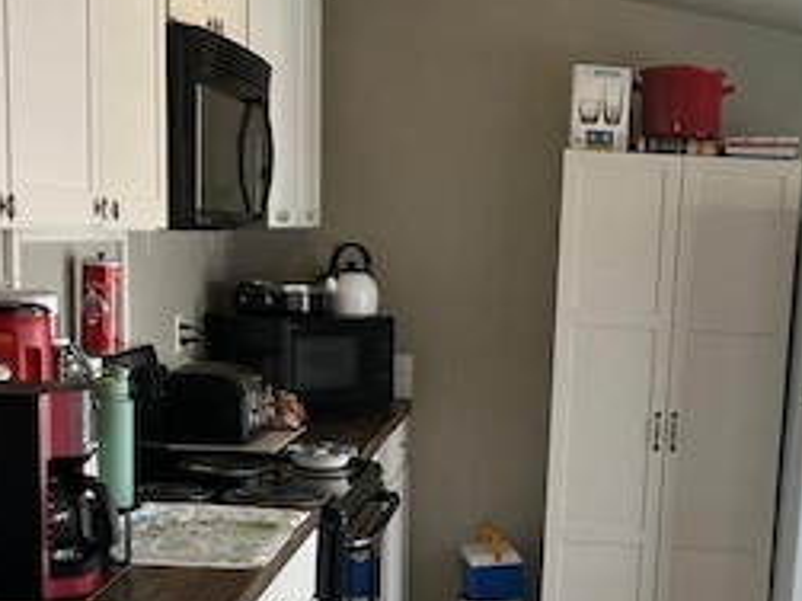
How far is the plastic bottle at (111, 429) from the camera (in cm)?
258.0
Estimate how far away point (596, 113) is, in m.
4.492
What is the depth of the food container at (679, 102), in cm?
445.7
